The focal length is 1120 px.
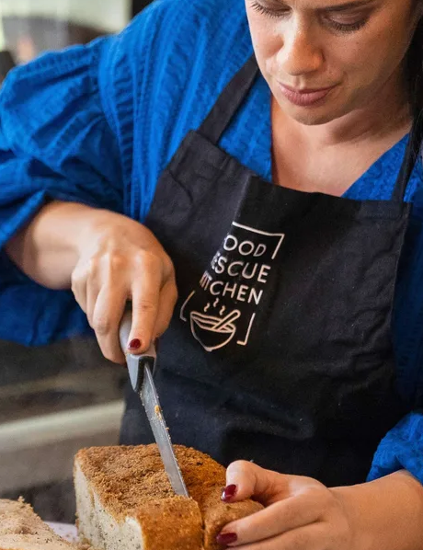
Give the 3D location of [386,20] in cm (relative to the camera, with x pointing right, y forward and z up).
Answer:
(18, 116, 27)

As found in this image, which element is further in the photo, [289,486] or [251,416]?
[251,416]

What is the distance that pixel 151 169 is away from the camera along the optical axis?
151 centimetres

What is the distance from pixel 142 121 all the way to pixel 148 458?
0.49 metres

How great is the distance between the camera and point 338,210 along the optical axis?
134cm

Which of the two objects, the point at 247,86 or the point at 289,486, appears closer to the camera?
the point at 289,486

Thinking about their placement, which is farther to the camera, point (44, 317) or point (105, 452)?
point (44, 317)

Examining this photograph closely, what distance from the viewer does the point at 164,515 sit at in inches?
42.1

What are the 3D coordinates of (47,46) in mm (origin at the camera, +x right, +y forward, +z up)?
(-380, 2586, 528)

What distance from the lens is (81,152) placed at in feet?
4.96

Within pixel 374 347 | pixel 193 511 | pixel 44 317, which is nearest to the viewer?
pixel 193 511

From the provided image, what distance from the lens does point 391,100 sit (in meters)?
1.37

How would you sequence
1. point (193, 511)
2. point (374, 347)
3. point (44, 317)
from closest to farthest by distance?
point (193, 511) < point (374, 347) < point (44, 317)

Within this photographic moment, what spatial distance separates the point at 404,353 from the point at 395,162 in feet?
0.75

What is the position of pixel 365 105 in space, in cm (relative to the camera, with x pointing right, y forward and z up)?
(18, 131, 20)

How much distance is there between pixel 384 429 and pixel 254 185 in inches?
13.1

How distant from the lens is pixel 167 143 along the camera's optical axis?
1499 millimetres

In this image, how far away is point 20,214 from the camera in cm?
151

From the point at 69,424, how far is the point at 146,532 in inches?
47.9

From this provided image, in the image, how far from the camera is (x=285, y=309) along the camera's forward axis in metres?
1.34

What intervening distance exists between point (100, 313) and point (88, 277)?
68mm

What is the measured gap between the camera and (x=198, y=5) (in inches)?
60.2

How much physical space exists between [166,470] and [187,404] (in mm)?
236
